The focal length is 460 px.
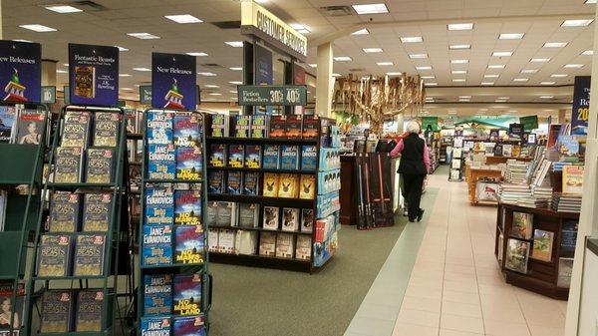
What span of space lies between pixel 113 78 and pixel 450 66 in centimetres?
1423

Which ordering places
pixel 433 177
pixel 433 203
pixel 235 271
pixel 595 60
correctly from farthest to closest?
1. pixel 433 177
2. pixel 433 203
3. pixel 235 271
4. pixel 595 60

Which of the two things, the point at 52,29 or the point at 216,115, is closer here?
the point at 216,115

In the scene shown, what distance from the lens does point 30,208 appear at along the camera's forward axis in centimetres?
310

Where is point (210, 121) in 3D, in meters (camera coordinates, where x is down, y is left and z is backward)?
(-0.54, 1.02, -5.32)

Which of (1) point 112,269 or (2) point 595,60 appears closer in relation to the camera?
(2) point 595,60

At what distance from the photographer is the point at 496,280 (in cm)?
506

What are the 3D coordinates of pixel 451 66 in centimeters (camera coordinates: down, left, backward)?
(-348, -523, -1569)

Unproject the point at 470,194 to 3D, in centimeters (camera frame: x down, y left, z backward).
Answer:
(65, -418, -1116)

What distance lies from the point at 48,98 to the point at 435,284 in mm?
7362

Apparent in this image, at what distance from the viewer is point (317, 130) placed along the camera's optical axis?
16.3ft

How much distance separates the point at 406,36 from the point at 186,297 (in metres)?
9.65

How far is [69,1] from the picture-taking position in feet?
28.8

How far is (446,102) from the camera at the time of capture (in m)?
26.5

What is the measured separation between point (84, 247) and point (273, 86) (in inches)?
118

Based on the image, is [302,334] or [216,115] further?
[216,115]

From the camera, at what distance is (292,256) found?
5176 millimetres

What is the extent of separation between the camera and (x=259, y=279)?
15.9ft

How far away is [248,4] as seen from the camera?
21.6ft

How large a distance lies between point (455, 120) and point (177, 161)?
1464 inches

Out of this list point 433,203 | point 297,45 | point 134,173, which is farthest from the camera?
point 433,203

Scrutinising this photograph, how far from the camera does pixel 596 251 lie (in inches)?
78.6

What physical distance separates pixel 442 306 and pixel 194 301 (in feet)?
7.50
